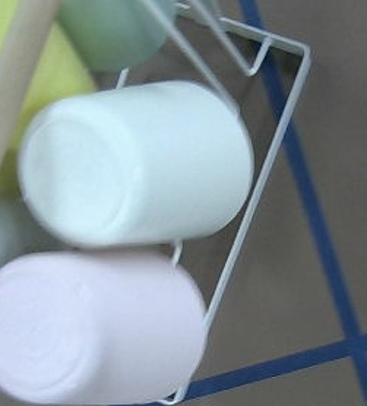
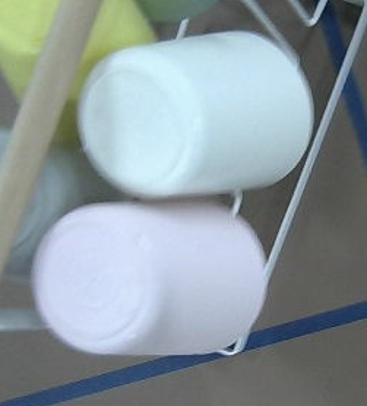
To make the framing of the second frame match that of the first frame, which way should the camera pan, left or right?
Right.

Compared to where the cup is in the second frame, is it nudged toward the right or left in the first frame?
Left.

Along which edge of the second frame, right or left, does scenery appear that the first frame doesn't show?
Left.

